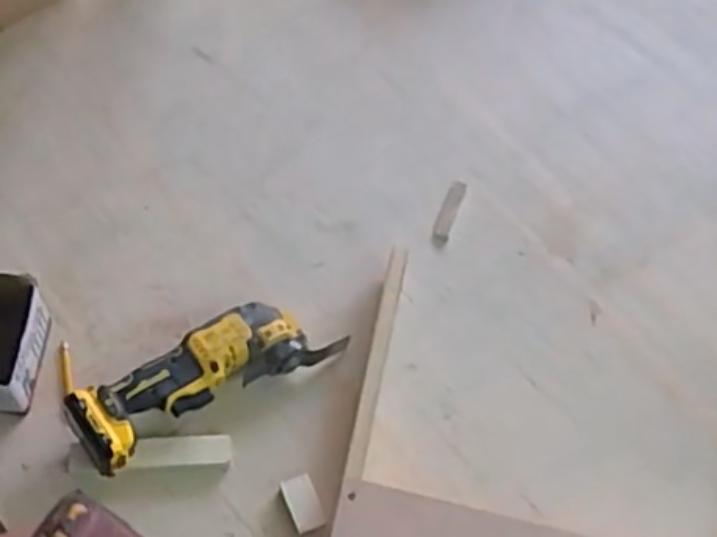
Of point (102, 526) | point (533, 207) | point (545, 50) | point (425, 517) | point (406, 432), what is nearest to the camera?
point (102, 526)

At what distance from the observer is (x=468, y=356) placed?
40.75 inches

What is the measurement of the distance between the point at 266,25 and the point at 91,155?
0.292 m

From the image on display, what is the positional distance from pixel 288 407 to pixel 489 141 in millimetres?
428

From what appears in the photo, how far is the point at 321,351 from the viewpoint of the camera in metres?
0.983

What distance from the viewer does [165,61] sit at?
117.5 cm

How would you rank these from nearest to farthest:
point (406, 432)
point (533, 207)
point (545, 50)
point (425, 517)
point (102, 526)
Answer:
point (102, 526) → point (425, 517) → point (406, 432) → point (533, 207) → point (545, 50)

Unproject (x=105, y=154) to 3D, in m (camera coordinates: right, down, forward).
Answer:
(-0.322, -0.146, 1.124)

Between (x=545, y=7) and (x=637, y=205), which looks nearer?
(x=637, y=205)

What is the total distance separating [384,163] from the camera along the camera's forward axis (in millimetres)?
1144

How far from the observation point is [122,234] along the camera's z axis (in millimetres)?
1040

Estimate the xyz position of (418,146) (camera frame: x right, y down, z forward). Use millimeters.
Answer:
(67, -146, 1157)

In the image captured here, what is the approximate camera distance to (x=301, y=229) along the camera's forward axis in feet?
3.575

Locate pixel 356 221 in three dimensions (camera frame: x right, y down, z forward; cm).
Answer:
(-0.7, -5.4, 110.4)

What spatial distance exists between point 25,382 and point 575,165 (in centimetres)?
70.5

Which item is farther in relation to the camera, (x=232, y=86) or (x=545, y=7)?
(x=545, y=7)

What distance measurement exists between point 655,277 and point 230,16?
619 millimetres

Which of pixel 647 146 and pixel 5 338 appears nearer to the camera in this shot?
pixel 5 338

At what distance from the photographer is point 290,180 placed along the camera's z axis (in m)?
1.127

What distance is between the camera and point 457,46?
1.247 metres

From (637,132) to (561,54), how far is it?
5.70 inches

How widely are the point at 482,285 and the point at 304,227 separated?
8.61 inches

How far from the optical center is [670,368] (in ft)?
3.453
